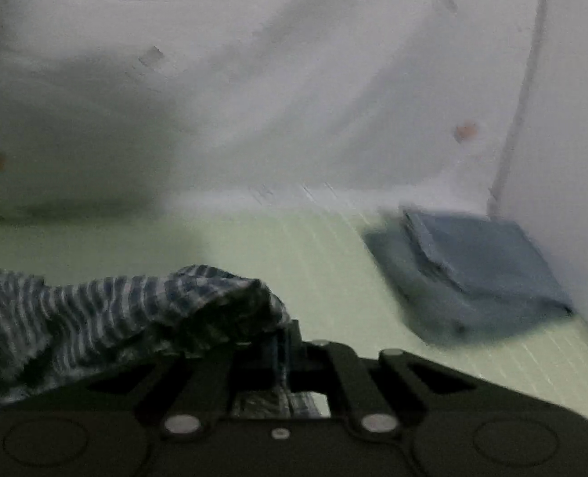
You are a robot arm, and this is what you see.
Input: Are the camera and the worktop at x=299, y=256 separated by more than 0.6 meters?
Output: No.
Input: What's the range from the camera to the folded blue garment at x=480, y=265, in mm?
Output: Looks like 417 millimeters.
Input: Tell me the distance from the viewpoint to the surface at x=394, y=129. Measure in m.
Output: 0.549 meters from the camera.
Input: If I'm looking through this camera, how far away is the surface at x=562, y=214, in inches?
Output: 19.3 inches from the camera.
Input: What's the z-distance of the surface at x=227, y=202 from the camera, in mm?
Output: Estimated at 548 millimeters.
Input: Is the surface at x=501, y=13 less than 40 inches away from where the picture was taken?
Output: Yes.
